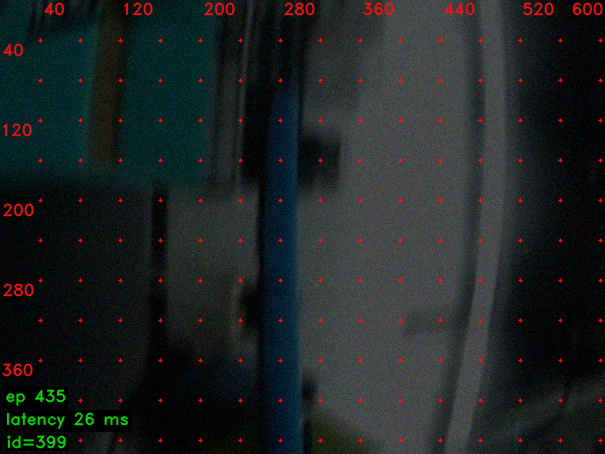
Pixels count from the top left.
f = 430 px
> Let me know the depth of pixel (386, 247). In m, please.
3.21 m.
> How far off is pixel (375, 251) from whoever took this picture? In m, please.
Depth: 3.21 m.
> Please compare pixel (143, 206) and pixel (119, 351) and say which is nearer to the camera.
Should be pixel (119, 351).
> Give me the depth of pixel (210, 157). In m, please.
Roughly 3.10 m from the viewpoint.
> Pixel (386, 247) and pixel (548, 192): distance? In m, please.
1.36 m or so.
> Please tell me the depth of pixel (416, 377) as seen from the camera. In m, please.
The depth is 3.29 m.
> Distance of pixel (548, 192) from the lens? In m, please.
Its depth is about 2.90 m.
